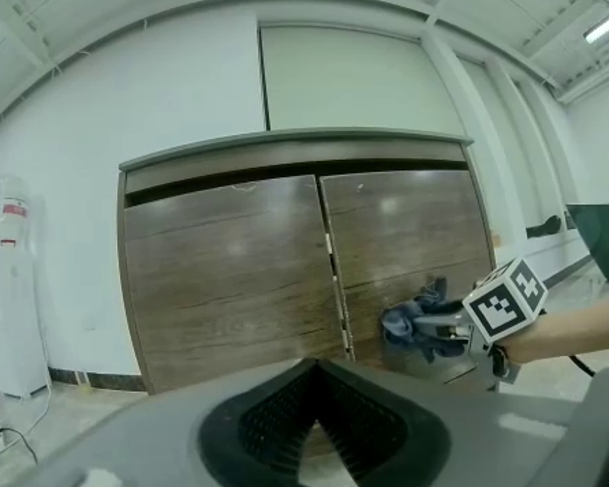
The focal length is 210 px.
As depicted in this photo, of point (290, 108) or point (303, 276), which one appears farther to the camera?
point (290, 108)

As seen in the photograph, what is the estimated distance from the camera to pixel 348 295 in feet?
1.095

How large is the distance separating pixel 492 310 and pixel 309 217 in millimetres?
293

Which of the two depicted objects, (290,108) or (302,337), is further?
(290,108)

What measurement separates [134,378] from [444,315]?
1245mm

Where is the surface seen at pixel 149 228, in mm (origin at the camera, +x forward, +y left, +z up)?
(315, 271, 30)

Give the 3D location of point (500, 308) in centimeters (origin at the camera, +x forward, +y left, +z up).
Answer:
(17.0, -22.2, -7.0)

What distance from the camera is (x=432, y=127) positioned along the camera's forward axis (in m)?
1.248

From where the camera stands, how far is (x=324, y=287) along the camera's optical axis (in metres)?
0.333

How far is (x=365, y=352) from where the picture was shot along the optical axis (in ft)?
1.052

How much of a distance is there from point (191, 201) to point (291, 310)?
25.2 cm

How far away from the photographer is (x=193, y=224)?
32.6 cm

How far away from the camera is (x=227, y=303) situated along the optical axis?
0.313 m

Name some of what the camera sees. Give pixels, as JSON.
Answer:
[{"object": "white appliance", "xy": [12, 292]}]

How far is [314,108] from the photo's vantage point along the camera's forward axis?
1191 millimetres

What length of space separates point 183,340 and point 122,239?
0.701ft

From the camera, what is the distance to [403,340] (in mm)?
310
